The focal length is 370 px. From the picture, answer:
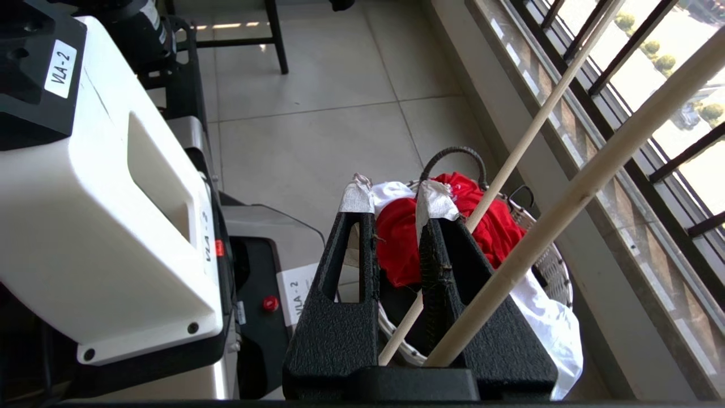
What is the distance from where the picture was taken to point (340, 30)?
56.02 inches

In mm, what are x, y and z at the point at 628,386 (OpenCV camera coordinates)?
(559, 387, 786)

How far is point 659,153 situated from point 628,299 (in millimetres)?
313

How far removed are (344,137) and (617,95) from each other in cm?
72.3

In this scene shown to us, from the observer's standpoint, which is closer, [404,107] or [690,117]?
[690,117]

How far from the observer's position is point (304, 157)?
1.12 m

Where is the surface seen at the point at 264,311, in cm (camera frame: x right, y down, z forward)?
(-17.9, 18.7, 65.0)

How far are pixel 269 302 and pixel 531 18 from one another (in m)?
1.00

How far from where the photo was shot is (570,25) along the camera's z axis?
96.5 cm

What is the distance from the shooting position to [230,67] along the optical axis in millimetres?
1287

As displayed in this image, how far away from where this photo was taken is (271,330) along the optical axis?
633 millimetres

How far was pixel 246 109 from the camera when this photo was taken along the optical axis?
1.20m

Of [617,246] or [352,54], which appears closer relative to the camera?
[617,246]

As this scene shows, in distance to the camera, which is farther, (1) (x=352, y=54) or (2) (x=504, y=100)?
(1) (x=352, y=54)

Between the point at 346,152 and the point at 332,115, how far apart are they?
0.514 feet

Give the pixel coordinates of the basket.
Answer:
(558, 272)

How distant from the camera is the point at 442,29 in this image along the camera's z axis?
138.6 cm

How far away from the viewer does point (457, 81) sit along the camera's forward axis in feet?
4.33
